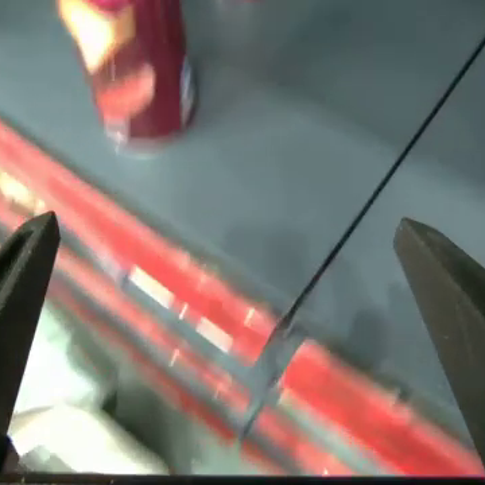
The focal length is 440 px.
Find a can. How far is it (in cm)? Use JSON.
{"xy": [127, 33], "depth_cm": 21.9}
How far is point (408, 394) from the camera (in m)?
0.222
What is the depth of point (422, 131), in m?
0.290
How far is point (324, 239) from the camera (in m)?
0.260
